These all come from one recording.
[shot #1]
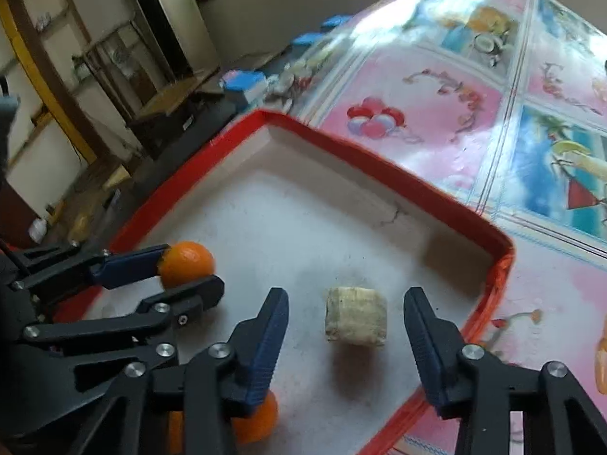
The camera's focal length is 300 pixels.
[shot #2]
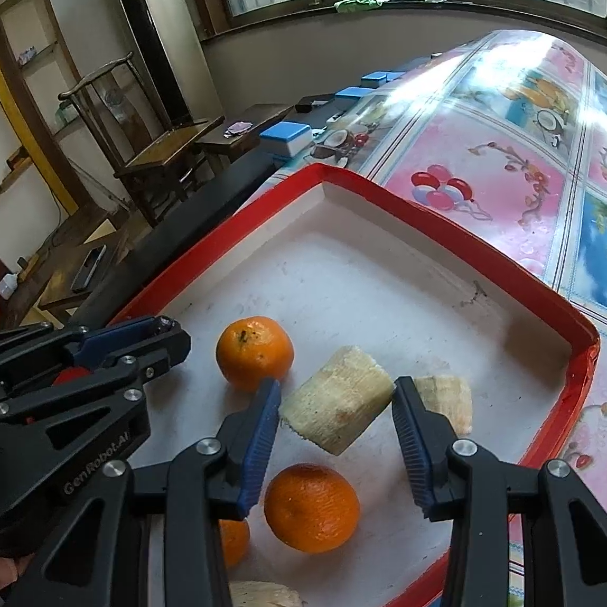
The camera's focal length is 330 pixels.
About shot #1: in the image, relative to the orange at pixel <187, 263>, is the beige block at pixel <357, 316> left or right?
right
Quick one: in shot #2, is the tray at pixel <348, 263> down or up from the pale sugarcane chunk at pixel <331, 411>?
up
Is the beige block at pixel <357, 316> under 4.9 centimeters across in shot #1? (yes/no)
Yes
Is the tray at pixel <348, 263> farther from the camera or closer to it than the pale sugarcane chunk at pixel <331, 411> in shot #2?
farther
